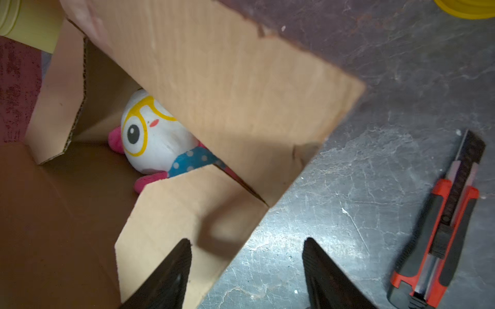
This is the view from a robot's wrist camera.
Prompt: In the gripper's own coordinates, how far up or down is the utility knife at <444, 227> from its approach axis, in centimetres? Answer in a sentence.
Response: The up/down move of the end effector in its own frame that lines it up with the utility knife at <444, 227> is 5.8 centimeters down.

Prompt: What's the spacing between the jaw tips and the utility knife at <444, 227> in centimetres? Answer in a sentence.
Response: The utility knife at <444, 227> lies roughly 22.2 centimeters from the fingertips.

